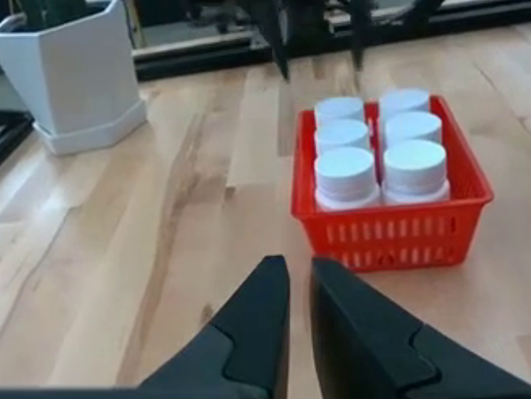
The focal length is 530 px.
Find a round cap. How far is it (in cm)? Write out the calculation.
Location: (414, 160)
Edge pixels: (385, 167), (445, 167)
Size in pixels = 445 - 385 = 60 px
Physical size ≈ 3.0 cm
Distance from the camera = focal length × physical size / size in pixels = 530 × 3.0 / 60 = 26.5 cm
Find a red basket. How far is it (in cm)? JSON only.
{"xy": [411, 236], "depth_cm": 27.9}
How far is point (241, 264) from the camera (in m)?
0.32
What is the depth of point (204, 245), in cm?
34.1
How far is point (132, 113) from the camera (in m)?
0.52
